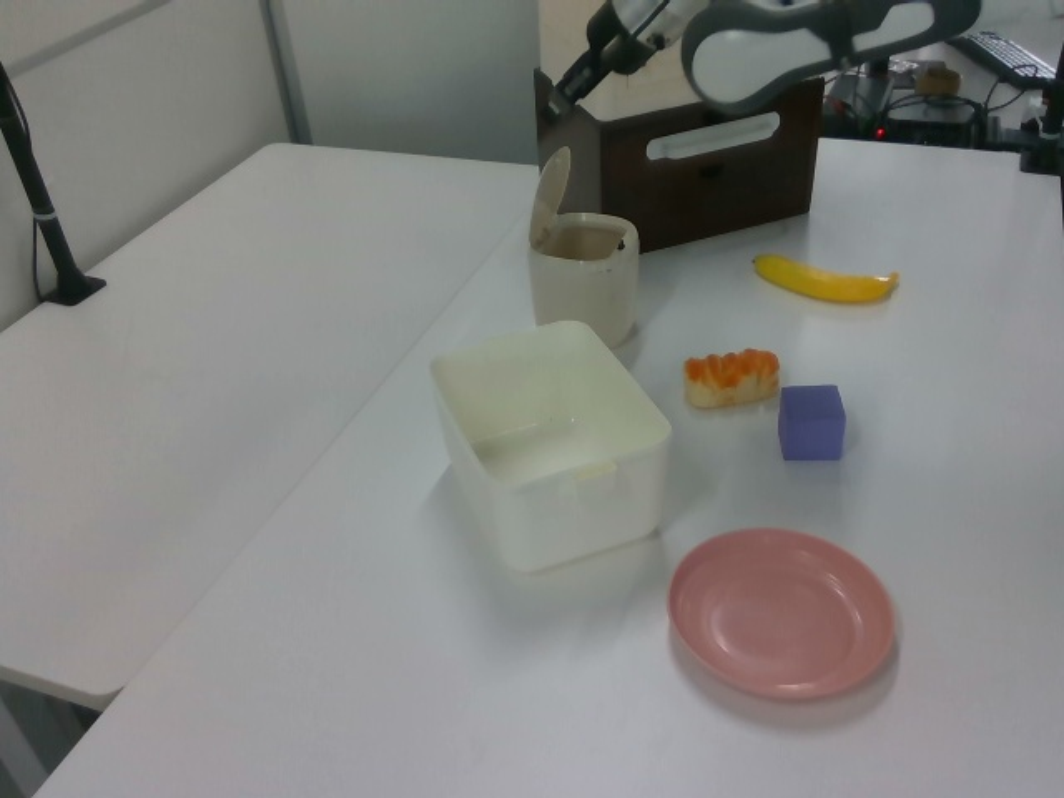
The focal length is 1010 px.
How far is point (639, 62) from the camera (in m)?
1.078
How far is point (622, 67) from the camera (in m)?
1.081
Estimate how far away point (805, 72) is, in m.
0.906
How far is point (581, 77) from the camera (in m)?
1.099
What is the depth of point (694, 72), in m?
0.941
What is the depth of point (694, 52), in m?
0.932
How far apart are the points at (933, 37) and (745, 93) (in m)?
0.163
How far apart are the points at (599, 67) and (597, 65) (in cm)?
0.2
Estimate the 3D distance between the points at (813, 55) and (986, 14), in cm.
14.0
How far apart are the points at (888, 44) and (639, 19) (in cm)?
26.2
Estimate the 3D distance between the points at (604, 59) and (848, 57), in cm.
28.4
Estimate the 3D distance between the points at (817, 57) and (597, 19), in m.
0.272
